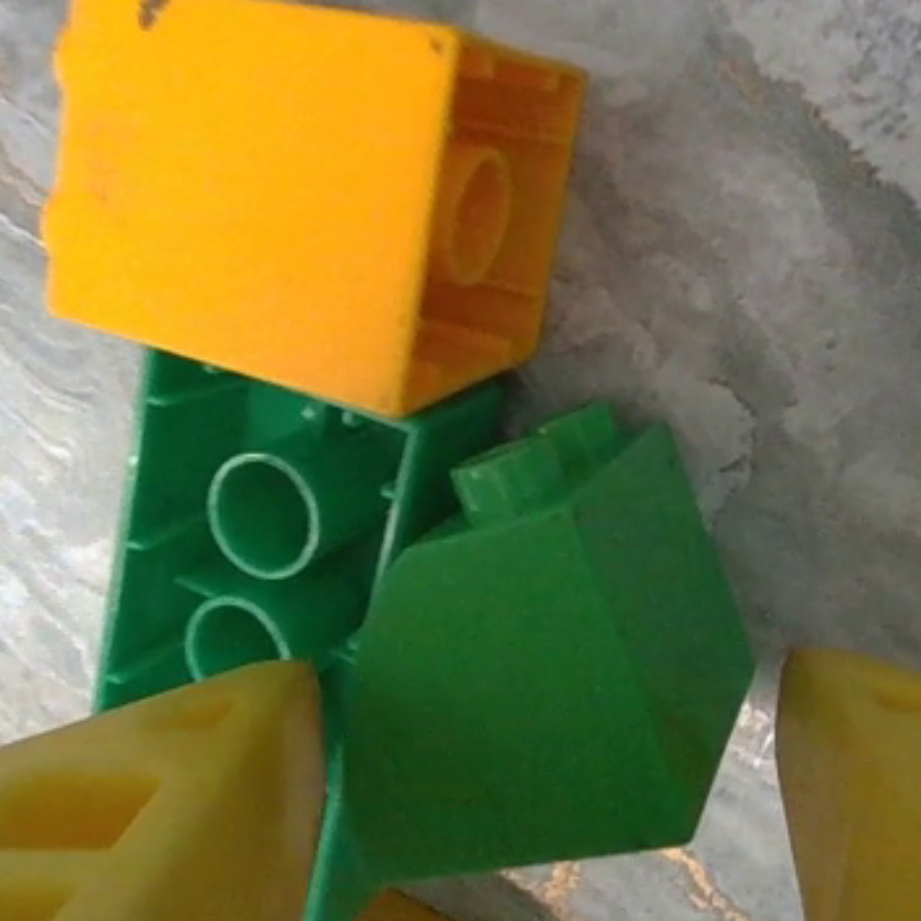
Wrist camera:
- If a vertical line swept across the image from right to left, which would it hit last: the orange brick at pixel [290, 191] or the green sloped brick at pixel [538, 671]?
- The orange brick
- Should a centred tool travel away from or towards the left side of the frame to grab the orange brick at pixel [290, 191]?
- Towards
